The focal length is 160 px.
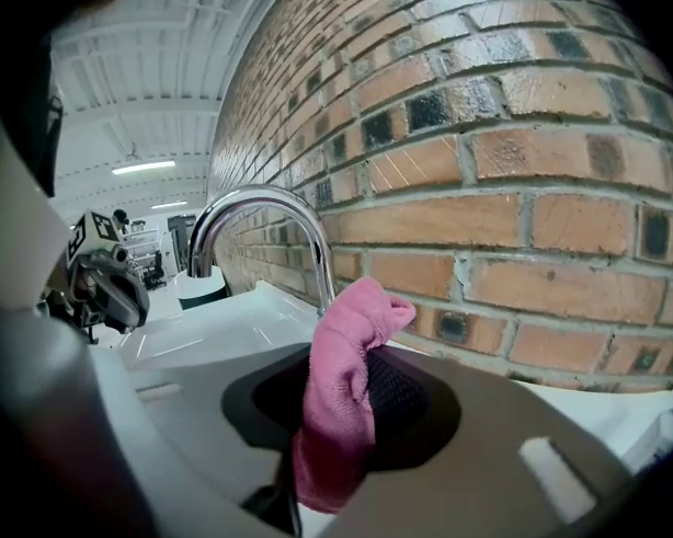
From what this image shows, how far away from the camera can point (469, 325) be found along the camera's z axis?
0.483 feet

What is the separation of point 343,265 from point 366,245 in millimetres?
59

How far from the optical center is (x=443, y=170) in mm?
132

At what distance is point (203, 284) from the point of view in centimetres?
173.4

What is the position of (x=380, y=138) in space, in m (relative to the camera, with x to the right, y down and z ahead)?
(0.054, -0.161, 0.168)

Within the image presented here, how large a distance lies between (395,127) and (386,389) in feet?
0.814

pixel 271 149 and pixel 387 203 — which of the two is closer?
pixel 387 203

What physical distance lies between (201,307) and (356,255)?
57.4 cm

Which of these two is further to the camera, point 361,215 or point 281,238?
point 281,238

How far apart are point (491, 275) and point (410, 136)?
170mm

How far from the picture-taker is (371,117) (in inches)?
6.57

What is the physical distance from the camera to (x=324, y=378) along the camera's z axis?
8.6 cm

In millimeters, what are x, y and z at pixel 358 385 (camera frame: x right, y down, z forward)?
(14, 75, 94)

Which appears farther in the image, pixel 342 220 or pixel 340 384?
pixel 342 220

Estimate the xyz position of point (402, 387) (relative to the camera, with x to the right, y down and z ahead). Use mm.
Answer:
(32, 59, 69)

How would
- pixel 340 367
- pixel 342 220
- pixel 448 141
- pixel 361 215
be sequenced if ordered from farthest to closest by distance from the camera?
pixel 342 220 → pixel 361 215 → pixel 448 141 → pixel 340 367

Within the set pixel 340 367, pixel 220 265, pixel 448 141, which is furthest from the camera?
pixel 220 265

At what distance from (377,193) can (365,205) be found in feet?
0.079

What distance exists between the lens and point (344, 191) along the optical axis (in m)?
0.233

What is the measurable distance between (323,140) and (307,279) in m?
0.279

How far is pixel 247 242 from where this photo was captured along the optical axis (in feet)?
2.355

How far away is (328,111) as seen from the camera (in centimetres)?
21.1

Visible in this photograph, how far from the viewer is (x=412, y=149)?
147 mm
